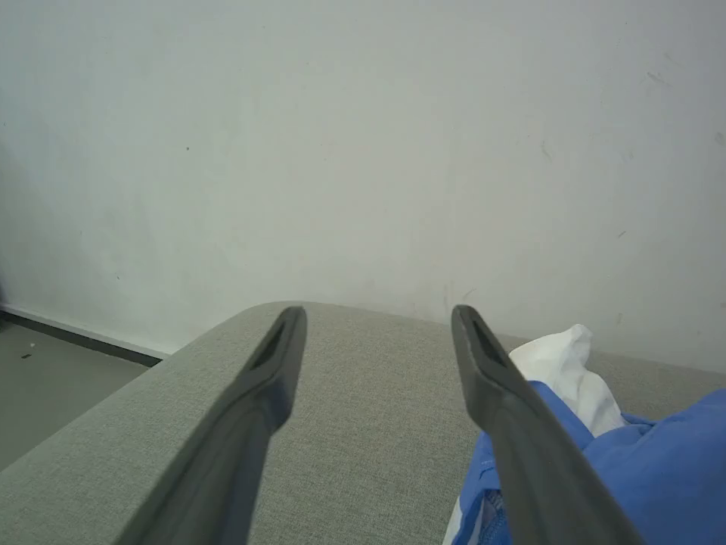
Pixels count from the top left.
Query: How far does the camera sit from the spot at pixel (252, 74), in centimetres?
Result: 62.8cm
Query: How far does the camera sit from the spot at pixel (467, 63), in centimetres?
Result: 49.1cm
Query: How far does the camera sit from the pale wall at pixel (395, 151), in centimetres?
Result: 57.6cm
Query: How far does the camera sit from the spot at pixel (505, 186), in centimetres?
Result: 52.7cm
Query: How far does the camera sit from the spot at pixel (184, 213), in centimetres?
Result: 80.2cm
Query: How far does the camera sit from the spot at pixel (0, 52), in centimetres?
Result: 86.2cm
